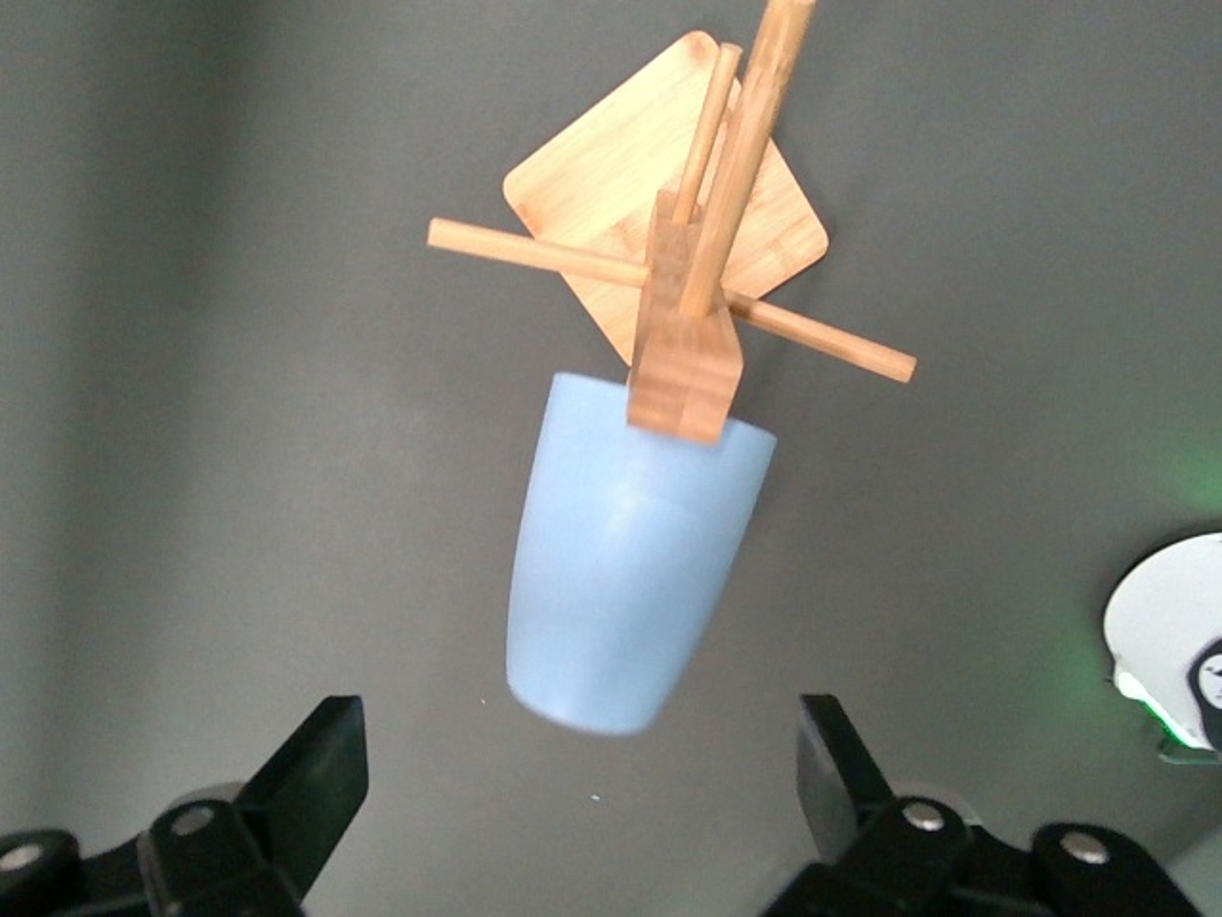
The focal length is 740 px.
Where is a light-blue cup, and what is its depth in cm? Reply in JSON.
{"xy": [634, 516], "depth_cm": 22.0}
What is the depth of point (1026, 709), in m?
0.655
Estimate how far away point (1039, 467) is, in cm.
55.2
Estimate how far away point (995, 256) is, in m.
0.488
